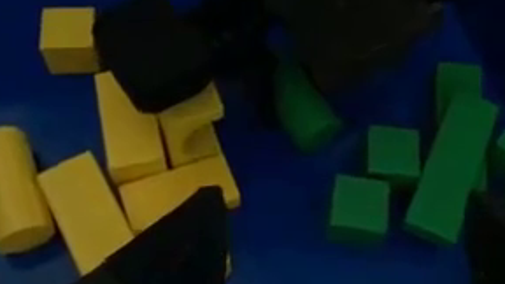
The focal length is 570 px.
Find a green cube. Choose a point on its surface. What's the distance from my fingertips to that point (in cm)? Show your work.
Where the fingertips would meet: pixel (341, 209), depth ≈ 10.9 cm
Green cube: pixel (393, 142), depth ≈ 32.6 cm
Ahead = object depth − fingertip depth = 32.6 − 10.9 = 21.7 cm
Right of the fingertips ≈ 5.1 cm
Down from the fingertips ≈ -0.1 cm
Distance = √(ahead² + right² + down²) = √(21.7² + 5.1² + (-0.1)²) = 22.3 cm
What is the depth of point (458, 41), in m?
0.388
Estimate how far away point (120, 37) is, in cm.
24.7
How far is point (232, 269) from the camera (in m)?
0.305
